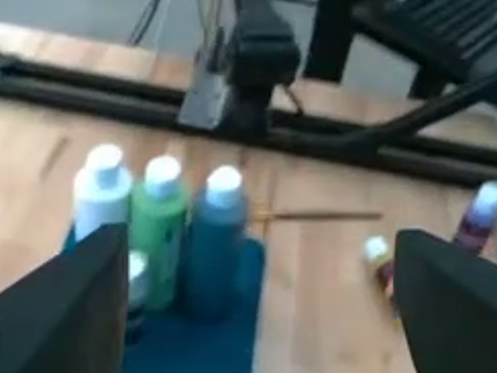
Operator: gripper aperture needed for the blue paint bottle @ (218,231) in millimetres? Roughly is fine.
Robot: Looks like 53 millimeters.
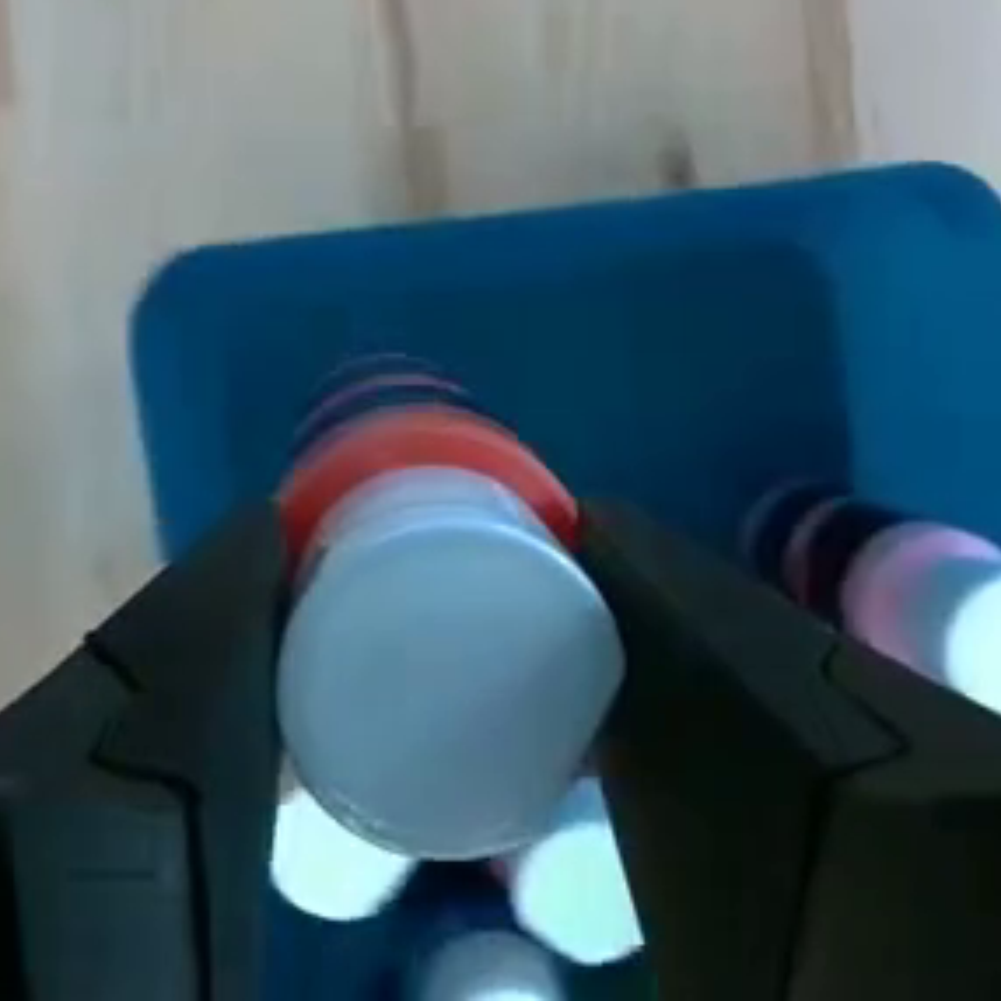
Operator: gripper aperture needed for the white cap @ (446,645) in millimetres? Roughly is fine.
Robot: Looks like 24 millimeters.
